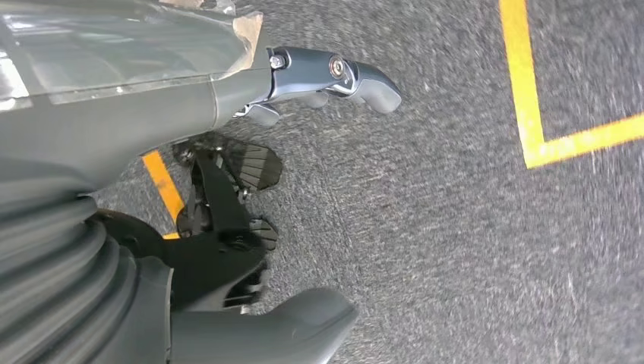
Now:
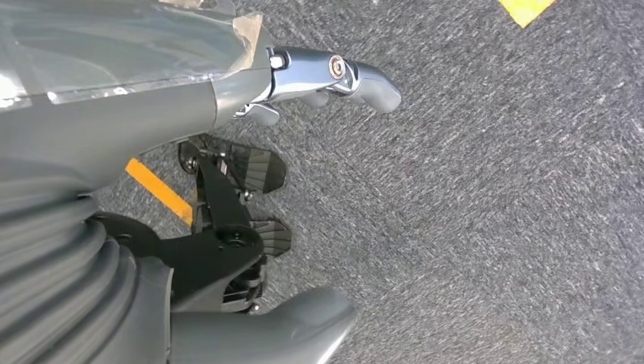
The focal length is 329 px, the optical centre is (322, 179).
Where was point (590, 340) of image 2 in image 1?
out of view
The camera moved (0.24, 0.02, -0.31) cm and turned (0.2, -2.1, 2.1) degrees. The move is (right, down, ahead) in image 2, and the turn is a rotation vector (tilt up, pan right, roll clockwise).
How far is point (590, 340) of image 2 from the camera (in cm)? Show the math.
Same point in image 1: out of view, so can't triangulate
Estimated depth ≈ 22.1 cm
